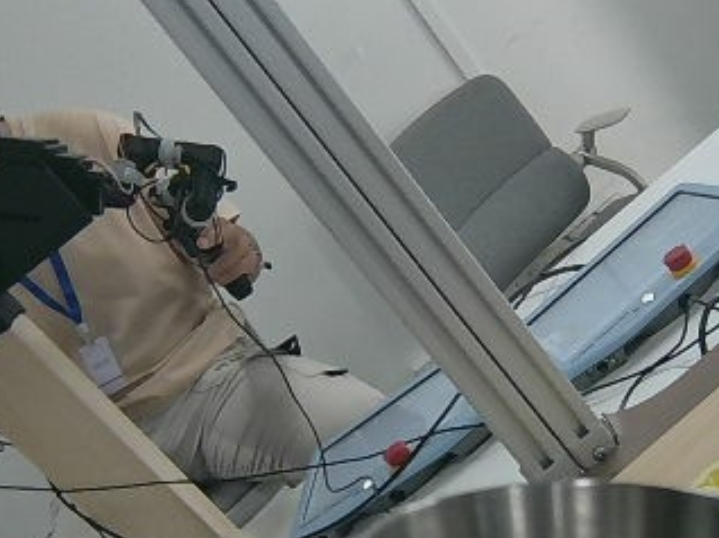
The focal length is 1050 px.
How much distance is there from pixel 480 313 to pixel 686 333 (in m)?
0.41

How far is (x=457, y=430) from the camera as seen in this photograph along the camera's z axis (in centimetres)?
112.1

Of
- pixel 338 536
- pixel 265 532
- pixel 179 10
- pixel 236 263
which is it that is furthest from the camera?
pixel 236 263

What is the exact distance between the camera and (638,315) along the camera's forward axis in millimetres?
1046

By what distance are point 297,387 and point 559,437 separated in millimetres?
901

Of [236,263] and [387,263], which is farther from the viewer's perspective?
[236,263]

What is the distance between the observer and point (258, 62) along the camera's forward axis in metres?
0.64

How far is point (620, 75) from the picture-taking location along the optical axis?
8.978 feet

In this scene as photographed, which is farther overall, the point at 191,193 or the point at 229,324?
the point at 229,324

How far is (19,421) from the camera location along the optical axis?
1.27 m

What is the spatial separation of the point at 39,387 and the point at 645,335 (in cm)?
69.8

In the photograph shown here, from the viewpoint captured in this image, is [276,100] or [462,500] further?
[276,100]

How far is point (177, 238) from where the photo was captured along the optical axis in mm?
1330

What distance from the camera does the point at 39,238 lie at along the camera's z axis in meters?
1.24

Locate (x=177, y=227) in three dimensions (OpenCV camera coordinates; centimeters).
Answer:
(-21.8, -4.9, 132.4)

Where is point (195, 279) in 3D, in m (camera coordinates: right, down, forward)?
(-0.270, 0.019, 1.809)

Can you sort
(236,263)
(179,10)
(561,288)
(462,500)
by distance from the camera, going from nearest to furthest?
(462,500) < (179,10) < (561,288) < (236,263)

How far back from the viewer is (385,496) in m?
1.13

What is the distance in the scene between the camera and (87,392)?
1304 mm

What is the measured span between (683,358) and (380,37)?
1.79 meters

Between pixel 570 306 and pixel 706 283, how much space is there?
7.53 inches

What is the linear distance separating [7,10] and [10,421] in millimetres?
1445

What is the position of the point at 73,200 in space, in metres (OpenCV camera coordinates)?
(-0.318, -0.076, 1.242)
